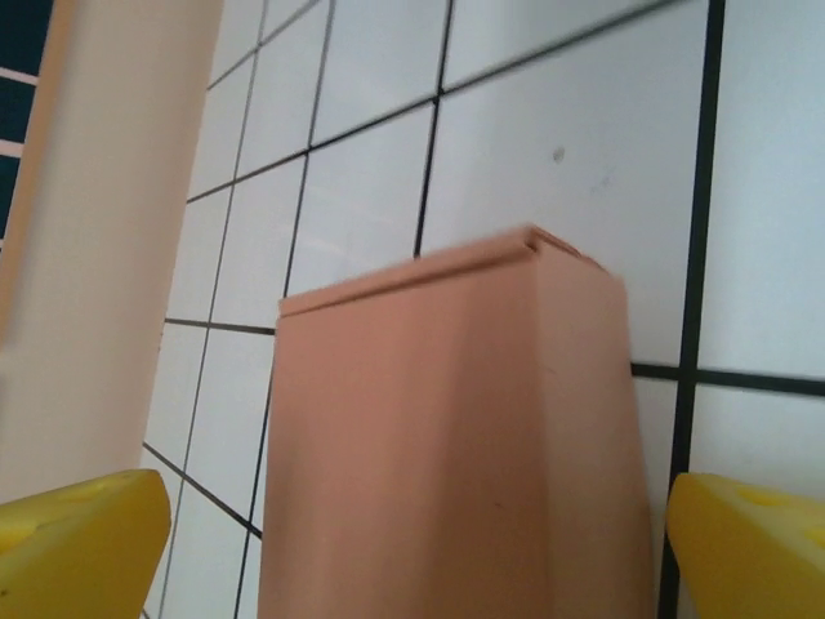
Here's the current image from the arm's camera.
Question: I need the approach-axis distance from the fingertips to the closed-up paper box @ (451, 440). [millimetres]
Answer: About 21 mm, forward only.

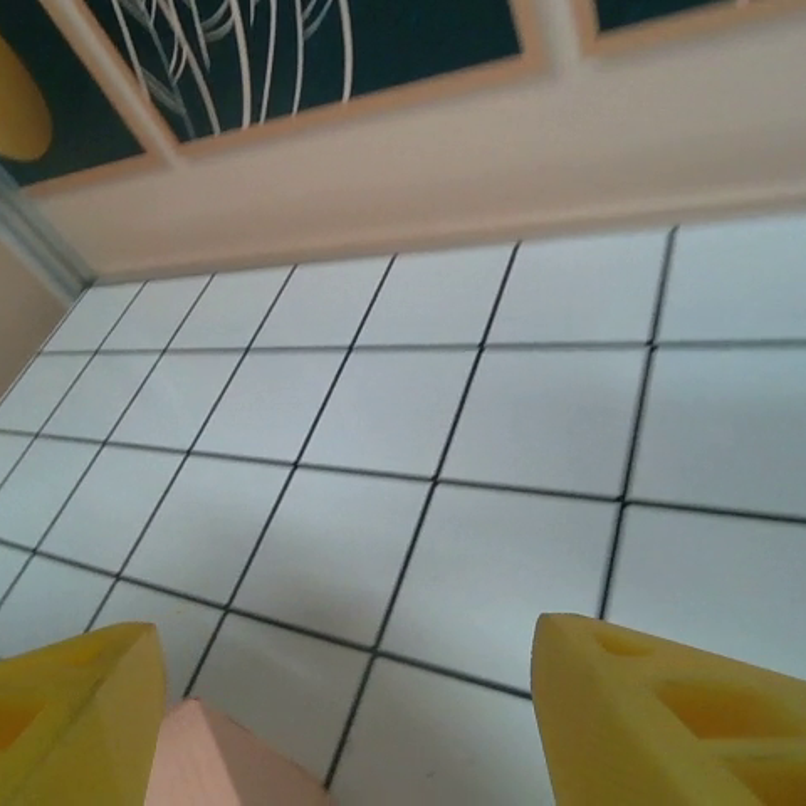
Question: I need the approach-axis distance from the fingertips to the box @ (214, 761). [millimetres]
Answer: About 69 mm, forward only.

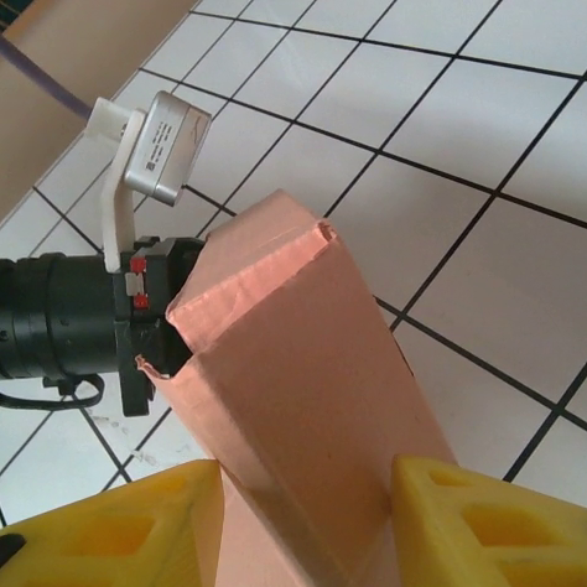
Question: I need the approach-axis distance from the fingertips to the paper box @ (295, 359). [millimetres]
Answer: About 6 mm, forward only.

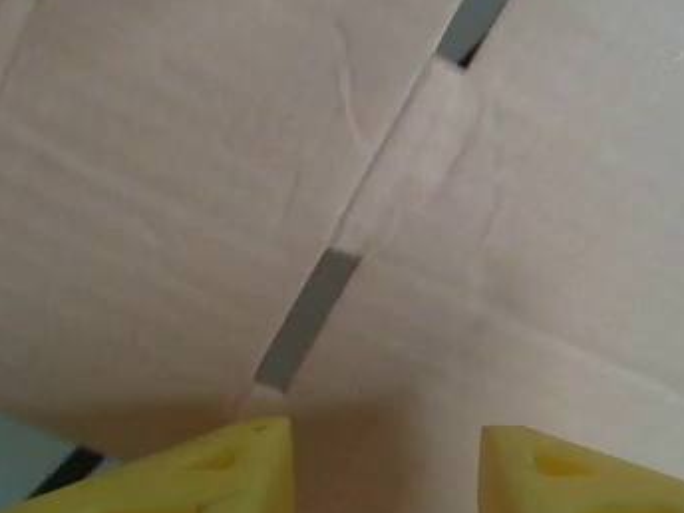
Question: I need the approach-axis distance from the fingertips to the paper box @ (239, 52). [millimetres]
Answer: About 15 mm, forward only.

